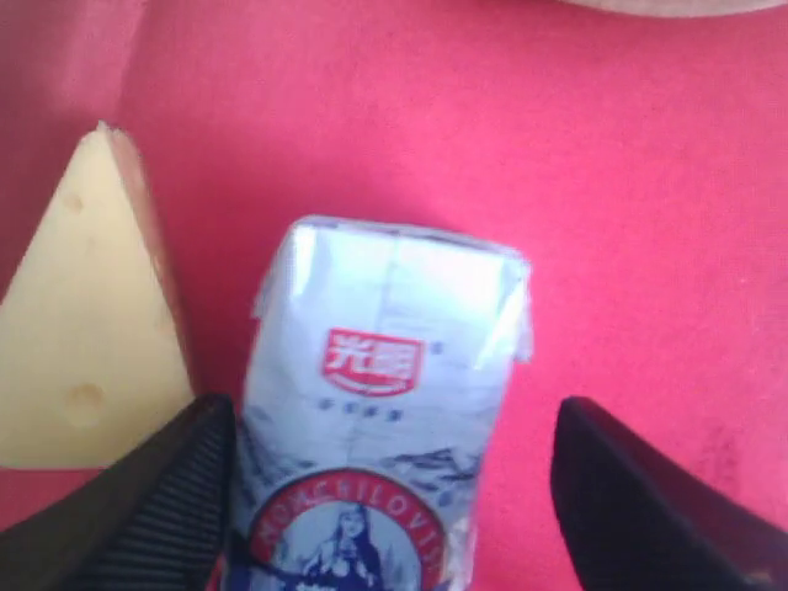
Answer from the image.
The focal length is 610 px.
Robot, how far up or down in your own frame do you need to shift to line up with the cheese seen at (x=94, y=376), in cm?
Answer:
up 1.1
In image terms, is the cheese seen at (x=94, y=376) left of the end effector?
Answer:
Yes.
Guess how far the cheese seen at (x=94, y=376) is from the lens. (in cm) Digits only.
Answer:
12.3
